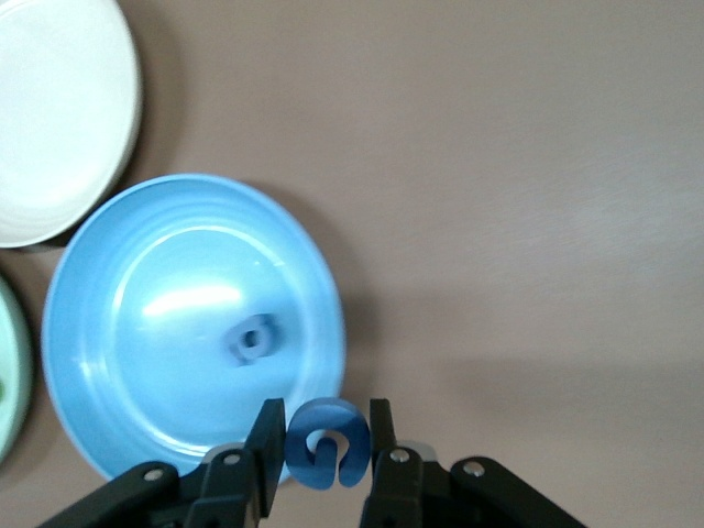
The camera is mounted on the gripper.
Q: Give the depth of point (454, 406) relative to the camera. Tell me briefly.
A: Seen from the camera, point (454, 406) lies at a depth of 23.9 cm.
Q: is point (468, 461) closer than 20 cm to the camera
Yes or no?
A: Yes.
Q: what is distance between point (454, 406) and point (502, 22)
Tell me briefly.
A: Going straight from point (454, 406) to point (502, 22) covers 21.8 cm.
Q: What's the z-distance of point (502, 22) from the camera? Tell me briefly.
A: The z-distance from the camera to point (502, 22) is 23.8 cm.
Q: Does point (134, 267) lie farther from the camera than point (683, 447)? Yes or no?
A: Yes.
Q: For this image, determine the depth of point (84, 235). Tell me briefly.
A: Point (84, 235) lies at roughly 26.5 cm from the camera.
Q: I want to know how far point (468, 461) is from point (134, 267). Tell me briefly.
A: Measured point to point, point (468, 461) and point (134, 267) are 24.7 cm apart.
